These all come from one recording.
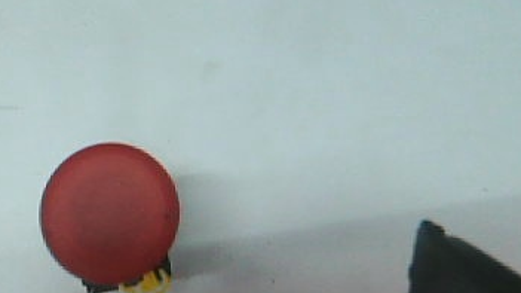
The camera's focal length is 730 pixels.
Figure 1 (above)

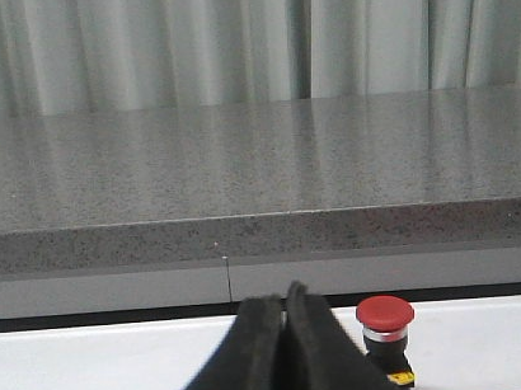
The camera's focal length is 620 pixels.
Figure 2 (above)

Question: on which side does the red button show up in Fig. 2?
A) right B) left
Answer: A

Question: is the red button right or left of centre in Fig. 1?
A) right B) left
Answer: B

